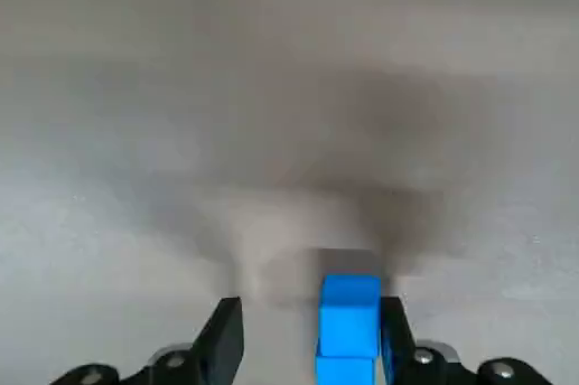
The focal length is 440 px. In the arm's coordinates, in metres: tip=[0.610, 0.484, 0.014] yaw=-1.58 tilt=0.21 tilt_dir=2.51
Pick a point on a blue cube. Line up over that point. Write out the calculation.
Blue cube: pixel (349, 321)
Where the gripper would land: (316, 304)
Gap right in the picture ~ 0.015 m
Gap up in the picture ~ 0.010 m (as if seen from straight overhead; perspective puts the point's pixel below the landing spot)
Picture right, in the arm's axes = (cos(yaw), sin(yaw)) = (cos(-1.58), sin(-1.58)) = (-0.009, -1.000)
Picture up, in the arm's axes = (-sin(yaw), cos(yaw)) = (1.000, -0.009)
Move = gap right * picture right + gap up * picture up = 0.015 * (-0.009, -1.000) + 0.010 * (1.000, -0.009) = (0.010, -0.015) m
New position = tip + move = (0.610, 0.484) + (0.010, -0.015) = (0.620, 0.469) m
Length of the move = sqrt(0.010**2 + (-0.015)**2) = 0.018 m
Lined up before the move (within 0.02 m)? 0.018 < 0.02, so yes
